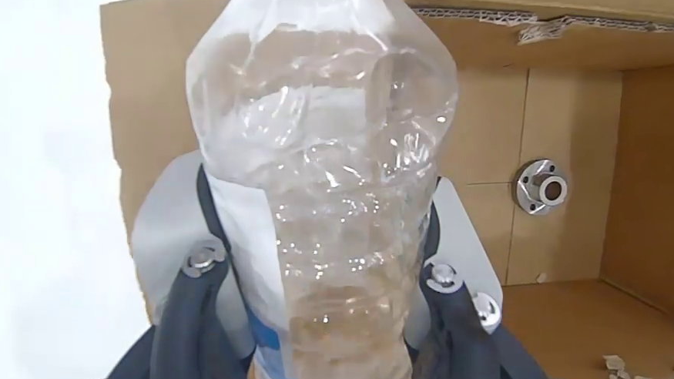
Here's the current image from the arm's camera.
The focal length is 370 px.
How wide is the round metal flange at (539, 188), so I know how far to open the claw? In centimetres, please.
Looks like 4.9 centimetres.
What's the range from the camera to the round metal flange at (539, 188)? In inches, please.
Looks like 12.7 inches.
